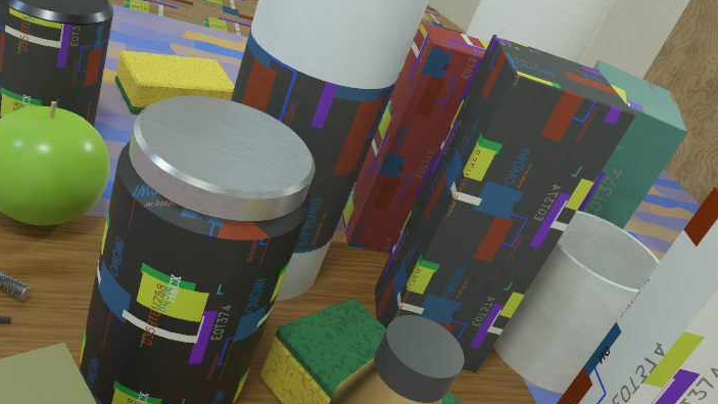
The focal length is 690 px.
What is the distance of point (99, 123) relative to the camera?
542mm

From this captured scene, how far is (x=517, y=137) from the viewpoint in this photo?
0.360 m

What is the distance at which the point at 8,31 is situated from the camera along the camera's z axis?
42.5cm

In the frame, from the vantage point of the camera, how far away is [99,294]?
31.1 cm

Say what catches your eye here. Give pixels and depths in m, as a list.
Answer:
- can [44,45]: 0.428 m
- box [500,192]: 0.379 m
- mug [574,302]: 0.432 m

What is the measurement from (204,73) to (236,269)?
0.365 metres

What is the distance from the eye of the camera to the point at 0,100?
450 mm

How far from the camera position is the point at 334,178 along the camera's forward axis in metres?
0.400

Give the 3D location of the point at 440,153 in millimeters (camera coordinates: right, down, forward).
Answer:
(50, -29, 426)

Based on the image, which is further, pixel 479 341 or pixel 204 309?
pixel 479 341

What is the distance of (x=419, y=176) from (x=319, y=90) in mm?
152

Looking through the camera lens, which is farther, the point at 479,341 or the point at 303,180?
the point at 479,341

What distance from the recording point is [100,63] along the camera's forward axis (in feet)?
1.532

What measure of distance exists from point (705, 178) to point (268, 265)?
720 mm

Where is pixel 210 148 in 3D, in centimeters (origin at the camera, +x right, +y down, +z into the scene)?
(-6.1, -2.2, 28.5)

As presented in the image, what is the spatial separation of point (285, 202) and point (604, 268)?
0.303m

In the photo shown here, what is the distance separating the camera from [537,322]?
0.450 metres
